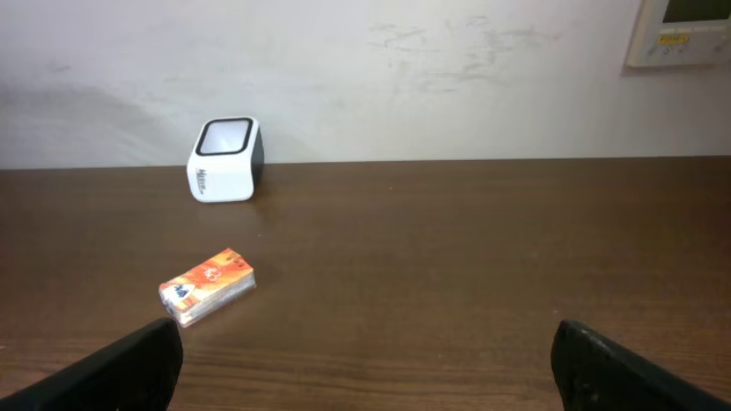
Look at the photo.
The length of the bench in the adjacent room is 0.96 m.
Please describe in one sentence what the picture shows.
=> A small orange and white packet and a white cube-like object with a dark-rimmed face rest on a dark brown wooden surface against a pale wall, with two black gripper fingers visible at the lower edge.
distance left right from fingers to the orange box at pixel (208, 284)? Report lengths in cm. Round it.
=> Left: 14 cm
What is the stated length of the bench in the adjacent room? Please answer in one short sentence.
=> The stated length of the bench is 0.96 m.
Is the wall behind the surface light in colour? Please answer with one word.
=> Yes
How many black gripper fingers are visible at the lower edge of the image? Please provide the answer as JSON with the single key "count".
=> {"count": 2}
